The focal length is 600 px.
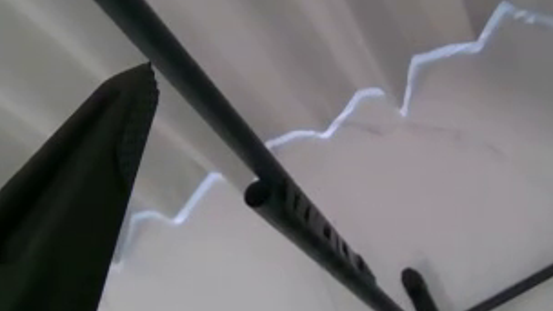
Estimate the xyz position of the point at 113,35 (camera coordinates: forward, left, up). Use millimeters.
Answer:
(1056, 283, 212)

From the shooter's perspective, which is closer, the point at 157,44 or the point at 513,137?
the point at 157,44

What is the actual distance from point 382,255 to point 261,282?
0.269m

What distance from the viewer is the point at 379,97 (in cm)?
137.5

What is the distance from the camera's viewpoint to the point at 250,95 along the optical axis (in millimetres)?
1287

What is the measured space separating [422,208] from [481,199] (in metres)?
0.118

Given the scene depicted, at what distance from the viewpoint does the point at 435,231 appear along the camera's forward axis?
1.169 metres

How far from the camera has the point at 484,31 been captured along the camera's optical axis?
131.9 centimetres

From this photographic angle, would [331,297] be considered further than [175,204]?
No

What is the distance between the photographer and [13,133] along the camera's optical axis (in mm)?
1170

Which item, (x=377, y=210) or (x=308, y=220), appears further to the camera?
(x=377, y=210)

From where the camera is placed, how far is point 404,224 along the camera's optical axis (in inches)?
47.43

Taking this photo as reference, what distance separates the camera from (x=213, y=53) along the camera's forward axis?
3.831ft

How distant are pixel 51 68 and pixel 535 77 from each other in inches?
38.12

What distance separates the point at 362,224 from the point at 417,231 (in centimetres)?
11.9

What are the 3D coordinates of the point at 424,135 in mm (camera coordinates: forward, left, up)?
(1279, -327, 44)

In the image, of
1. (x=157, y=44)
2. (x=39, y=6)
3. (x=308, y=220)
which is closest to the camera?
(x=157, y=44)

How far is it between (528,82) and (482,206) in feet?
0.986

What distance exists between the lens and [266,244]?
4.344 feet

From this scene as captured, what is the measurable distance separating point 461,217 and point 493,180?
0.100 m

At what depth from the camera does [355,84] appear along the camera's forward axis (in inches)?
53.64

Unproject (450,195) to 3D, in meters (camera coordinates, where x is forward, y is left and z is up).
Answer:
(1.189, -0.354, -0.081)

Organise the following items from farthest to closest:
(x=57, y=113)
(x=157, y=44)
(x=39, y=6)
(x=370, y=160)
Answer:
(x=370, y=160), (x=57, y=113), (x=39, y=6), (x=157, y=44)
